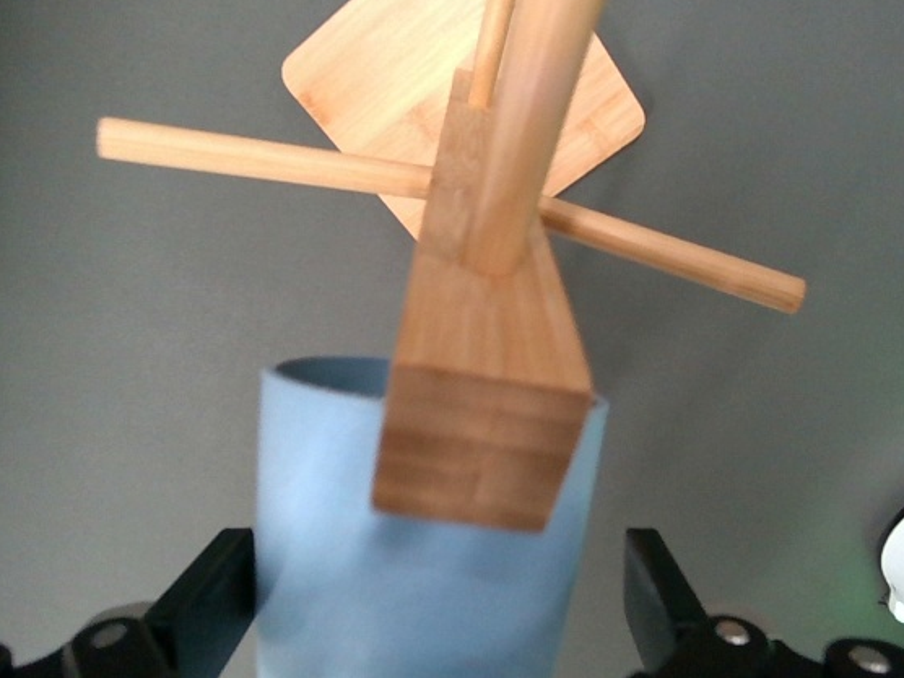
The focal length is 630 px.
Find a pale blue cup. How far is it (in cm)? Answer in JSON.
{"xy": [394, 615], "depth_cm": 11.7}
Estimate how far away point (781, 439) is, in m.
0.49
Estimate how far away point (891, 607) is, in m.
0.55
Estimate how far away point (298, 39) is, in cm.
36.1
